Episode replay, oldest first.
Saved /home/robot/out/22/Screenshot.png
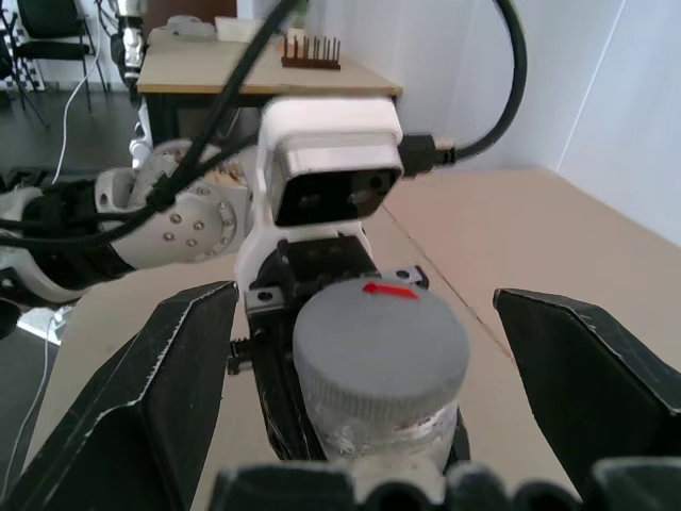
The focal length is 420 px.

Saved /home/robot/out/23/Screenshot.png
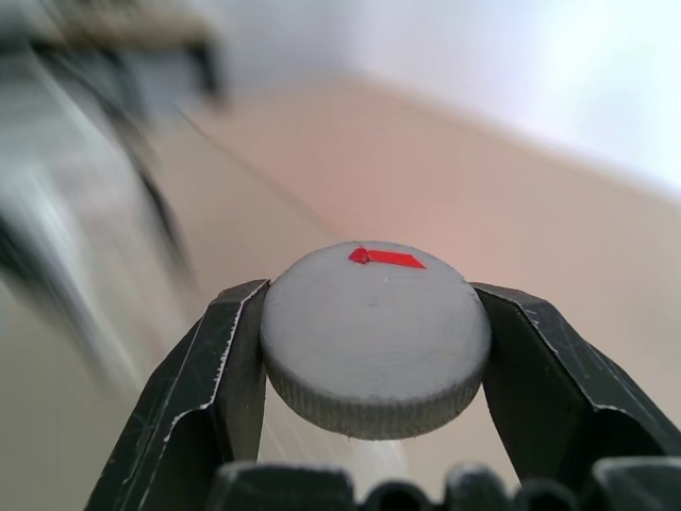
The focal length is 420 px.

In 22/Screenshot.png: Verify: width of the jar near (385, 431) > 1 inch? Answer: yes
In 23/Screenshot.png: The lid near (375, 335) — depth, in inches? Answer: about 3.2 inches
